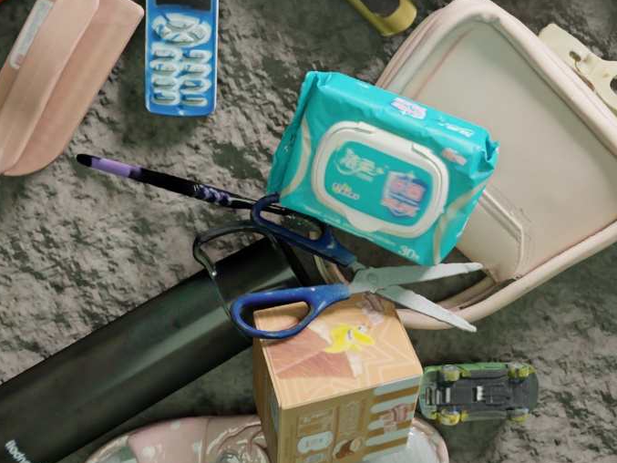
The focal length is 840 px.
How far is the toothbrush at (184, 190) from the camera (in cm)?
58.5
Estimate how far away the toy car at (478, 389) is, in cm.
62.6
